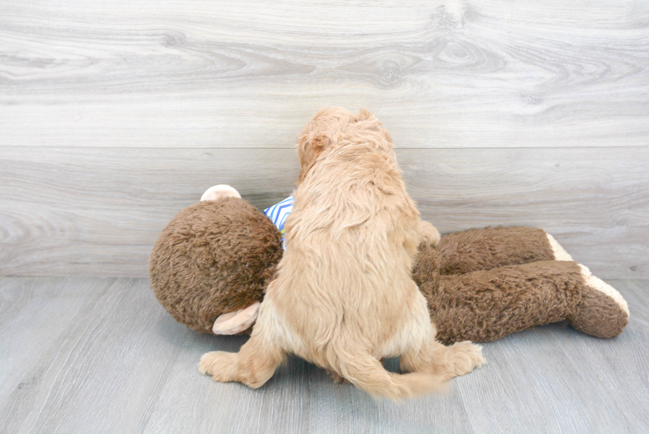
Looking at the picture, what's the actual width of the puppy at (348, 273) in mm? Leave out the unit.
143

Looking at this picture, how long is the stuffed animal in mm? Leave out the unit.
600

Estimate how far from the lens the puppy at (348, 273) is. (in mm) Leave out the unit.
605

